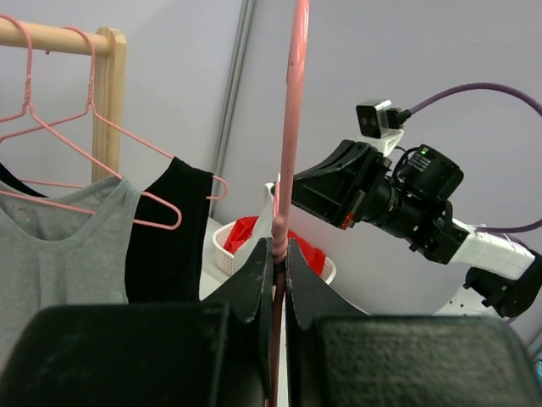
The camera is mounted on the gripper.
Of the point at (129,259) and the point at (35,203), which has the smaller depth?
A. the point at (35,203)
B. the point at (129,259)
-> A
Please tell me whether the point at (374,59) or the point at (166,287) is farther from the camera.
A. the point at (166,287)
B. the point at (374,59)
-> B
Depth check: which is nearer the camera, the point at (234,167) or the point at (190,52)?
A. the point at (234,167)
B. the point at (190,52)
-> B
